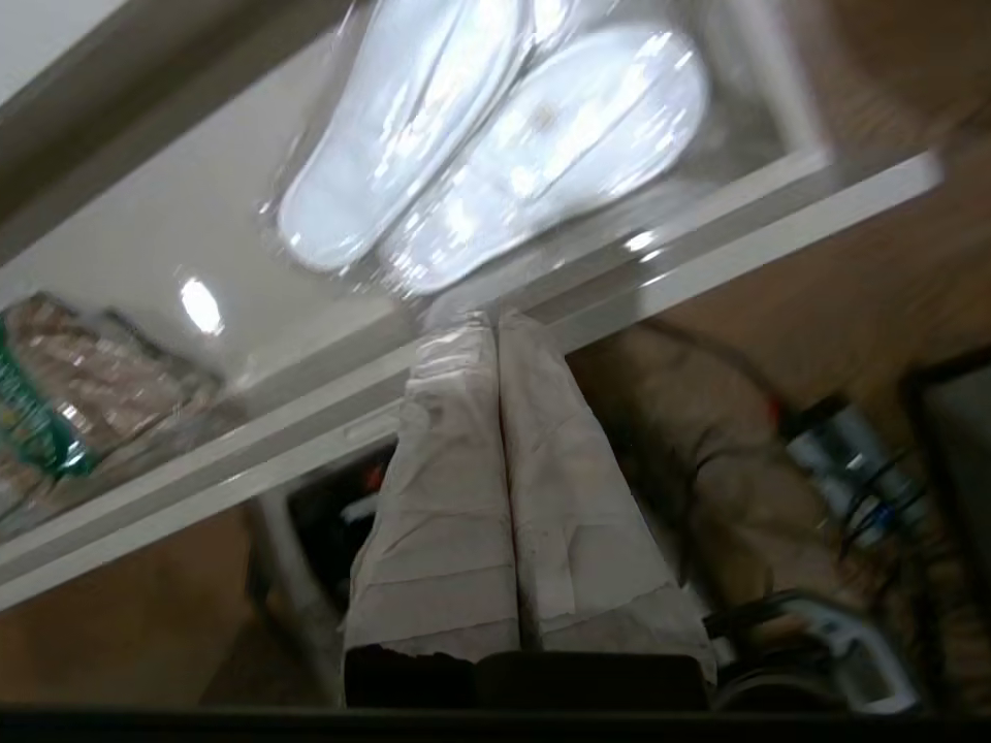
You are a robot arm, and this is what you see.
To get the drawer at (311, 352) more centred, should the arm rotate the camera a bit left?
Yes.
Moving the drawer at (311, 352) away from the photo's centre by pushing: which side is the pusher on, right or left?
Right.
